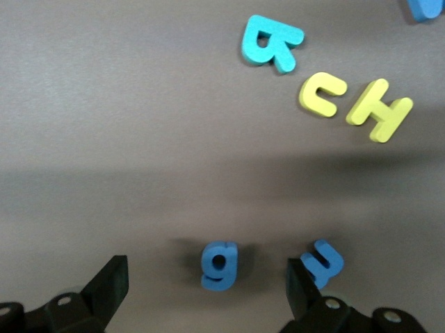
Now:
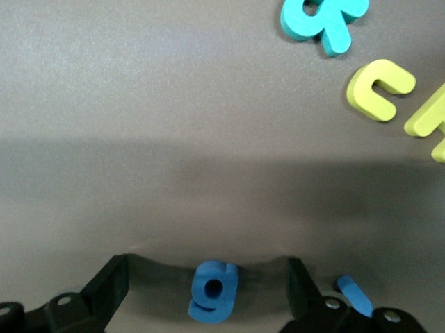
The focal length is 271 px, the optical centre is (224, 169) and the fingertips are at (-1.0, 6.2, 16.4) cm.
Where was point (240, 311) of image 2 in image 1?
[242, 278]
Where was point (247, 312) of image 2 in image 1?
[248, 279]
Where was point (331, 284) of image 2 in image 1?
[310, 247]
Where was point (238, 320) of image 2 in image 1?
[242, 287]
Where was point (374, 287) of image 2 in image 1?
[343, 245]
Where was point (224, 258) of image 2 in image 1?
[224, 236]
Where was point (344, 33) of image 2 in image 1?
[289, 57]
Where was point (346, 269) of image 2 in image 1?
[320, 234]
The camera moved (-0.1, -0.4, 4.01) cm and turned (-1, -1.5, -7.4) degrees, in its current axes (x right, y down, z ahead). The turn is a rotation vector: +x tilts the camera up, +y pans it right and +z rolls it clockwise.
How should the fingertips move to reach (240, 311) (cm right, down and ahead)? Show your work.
Match in image 1: (242, 278)
Lens distortion: small
Corrected for the turn = (242, 278) rotated by (1, 1.5, 7.4) degrees = (235, 275)
Parallax in y = 275 - 311 = -36 px
Pixels from centre = 275 - 169 = 106 px
Depth = (focal length × move down - pixels from centre × move ahead) / parallax = (271 × (-0.4) - 106 × 4.01) / (-36) = (-108.4 - 425.06) / (-36) = -533.46 / (-36) = 14.8 cm
Right of the camera = (x - centre x) × depth / focal length = (240 - 224) × 14.8 / 271 = 0.9 cm
Down from the camera = (y - centre y) × depth / focal length = (311 - 169) × 14.8 / 271 = 7.8 cm
From the fingertips = (right, down, depth) - fingertips = (0.9, 7.8, 14.8) - (-1.0, 6.2, 16.4) = (1.9, 1.6, -1.6) cm
Is that point where the fingertips would close? maybe
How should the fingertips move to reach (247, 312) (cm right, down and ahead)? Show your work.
Match in image 1: (248, 279)
Lens distortion: small
Corrected for the turn = (248, 279) rotated by (1, 1.5, 7.4) degrees = (241, 276)
Parallax in y = 276 - 312 = -36 px
Pixels from centre = 276 - 169 = 107 px
Depth = (focal length × move down - pixels from centre × move ahead) / parallax = (271 × (-0.4) - 107 × 4.01) / (-36) = (-108.4 - 429.07) / (-36) = -537.47 / (-36) = 14.9 cm
Right of the camera = (x - centre x) × depth / focal length = (247 - 224) × 14.9 / 271 = 1.3 cm
Down from the camera = (y - centre y) × depth / focal length = (312 - 169) × 14.9 / 271 = 7.9 cm
From the fingertips = (right, down, depth) - fingertips = (1.3, 7.9, 14.9) - (-1.0, 6.2, 16.4) = (2.3, 1.7, -1.5) cm
Is that point where the fingertips would close? maybe
